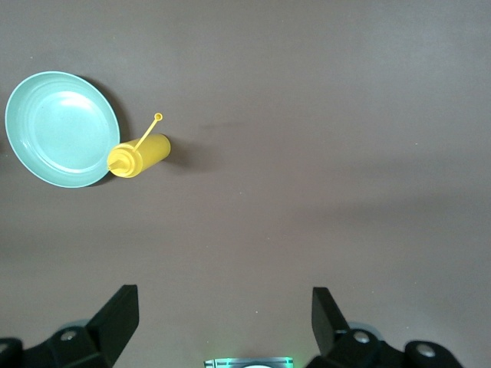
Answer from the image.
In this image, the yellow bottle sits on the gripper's left.
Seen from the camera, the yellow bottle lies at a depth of 0.394 m.
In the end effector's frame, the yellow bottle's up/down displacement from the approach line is 0.071 m up.
